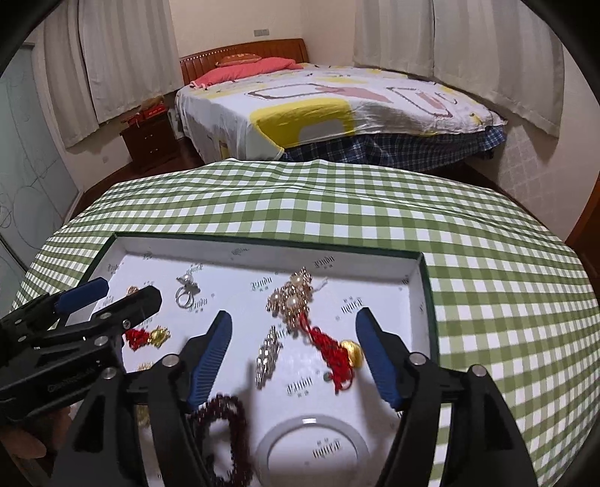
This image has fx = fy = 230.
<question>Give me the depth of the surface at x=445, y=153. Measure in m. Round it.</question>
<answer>I'd estimate 0.64 m.</answer>
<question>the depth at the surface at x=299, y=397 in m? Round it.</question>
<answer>0.13 m or so.</answer>
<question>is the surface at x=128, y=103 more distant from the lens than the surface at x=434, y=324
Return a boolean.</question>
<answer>true</answer>
